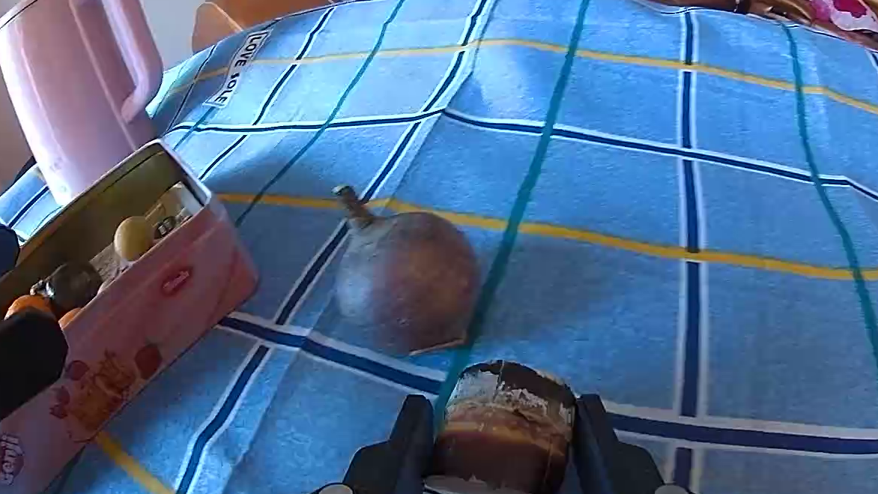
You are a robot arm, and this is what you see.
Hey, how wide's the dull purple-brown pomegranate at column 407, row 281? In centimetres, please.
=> 4.6 cm
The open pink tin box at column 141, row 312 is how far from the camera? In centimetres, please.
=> 14.3 cm
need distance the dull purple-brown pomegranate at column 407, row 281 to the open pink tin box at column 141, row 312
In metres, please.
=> 0.118 m
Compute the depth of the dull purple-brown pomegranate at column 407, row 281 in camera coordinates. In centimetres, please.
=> 13.3 cm
